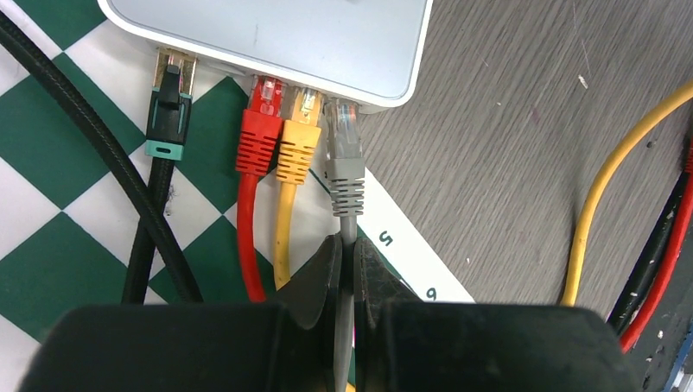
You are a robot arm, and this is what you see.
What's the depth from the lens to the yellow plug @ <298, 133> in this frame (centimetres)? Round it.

About 13 cm

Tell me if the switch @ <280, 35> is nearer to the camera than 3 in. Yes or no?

No

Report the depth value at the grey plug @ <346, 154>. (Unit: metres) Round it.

About 0.14 m

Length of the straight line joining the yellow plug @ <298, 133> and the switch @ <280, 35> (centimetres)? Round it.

About 3 cm

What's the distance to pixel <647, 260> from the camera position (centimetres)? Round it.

About 22 cm

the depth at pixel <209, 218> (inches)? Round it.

About 6 in

